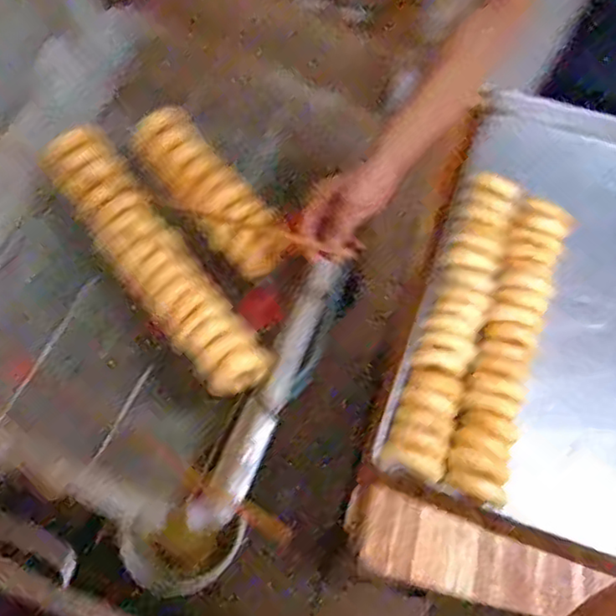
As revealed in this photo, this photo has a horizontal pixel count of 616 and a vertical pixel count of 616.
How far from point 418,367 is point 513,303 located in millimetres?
166

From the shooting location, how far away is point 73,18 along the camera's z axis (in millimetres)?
942

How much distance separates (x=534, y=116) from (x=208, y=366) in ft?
2.371

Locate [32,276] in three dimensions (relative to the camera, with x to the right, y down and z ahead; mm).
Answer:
(-399, -45, 946)

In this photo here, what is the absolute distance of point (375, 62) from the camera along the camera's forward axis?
106.1cm

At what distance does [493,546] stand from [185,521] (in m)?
0.365

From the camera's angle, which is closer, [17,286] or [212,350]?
[212,350]

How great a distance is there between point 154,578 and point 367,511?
0.826 feet

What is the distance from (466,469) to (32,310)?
0.640 meters

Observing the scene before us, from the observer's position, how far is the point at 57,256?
96.2cm

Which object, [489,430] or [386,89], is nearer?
[489,430]

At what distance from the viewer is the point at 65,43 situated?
3.148ft

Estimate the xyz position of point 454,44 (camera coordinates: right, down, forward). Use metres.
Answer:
(0.238, -0.427, 1.060)

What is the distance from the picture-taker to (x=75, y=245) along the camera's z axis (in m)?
0.970

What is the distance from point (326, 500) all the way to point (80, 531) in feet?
0.914

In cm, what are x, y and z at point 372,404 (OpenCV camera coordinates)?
(8.0, 12.0, 81.0)

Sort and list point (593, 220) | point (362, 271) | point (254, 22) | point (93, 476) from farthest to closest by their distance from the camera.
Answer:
point (593, 220)
point (254, 22)
point (362, 271)
point (93, 476)

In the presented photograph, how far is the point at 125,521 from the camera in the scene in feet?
2.415

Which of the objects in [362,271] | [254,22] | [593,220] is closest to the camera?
[362,271]

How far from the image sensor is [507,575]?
766 millimetres

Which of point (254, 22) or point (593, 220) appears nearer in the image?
point (254, 22)

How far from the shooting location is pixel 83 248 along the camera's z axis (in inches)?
38.36

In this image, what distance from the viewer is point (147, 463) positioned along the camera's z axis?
0.772 meters
